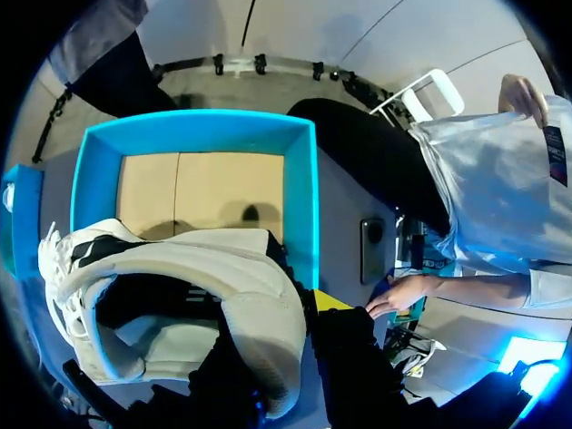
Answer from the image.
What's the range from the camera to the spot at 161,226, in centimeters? 30.3
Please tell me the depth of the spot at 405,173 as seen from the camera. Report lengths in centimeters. 34.7
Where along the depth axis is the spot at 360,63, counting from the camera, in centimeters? 118.5
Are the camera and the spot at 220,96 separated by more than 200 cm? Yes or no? no
